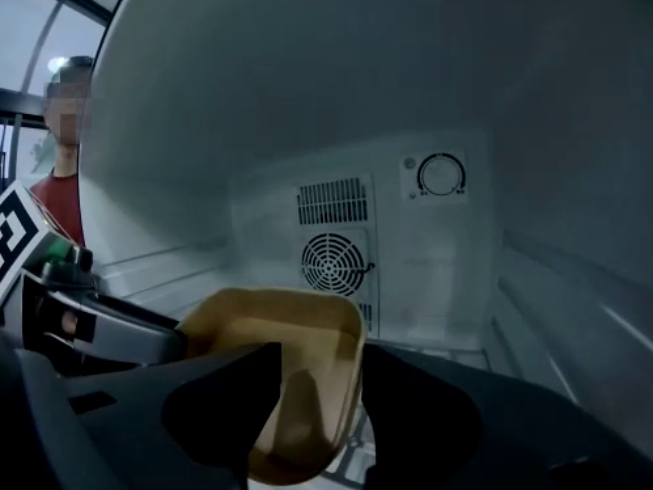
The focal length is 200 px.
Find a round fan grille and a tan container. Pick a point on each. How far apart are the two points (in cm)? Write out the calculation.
Round fan grille: pixel (331, 258), depth ≈ 22.4 cm
Tan container: pixel (319, 330), depth ≈ 13.7 cm
Offset across the image ≈ 5.1 cm
Depth offset = 22.4 − 13.7 = 8.7 cm
Total distance = √(offset across the image² + depth offset²) = √(5.1² + 8.7²) = 10.1 cm
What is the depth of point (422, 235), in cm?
18.4
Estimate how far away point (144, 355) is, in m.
0.103
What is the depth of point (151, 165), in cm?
16.6
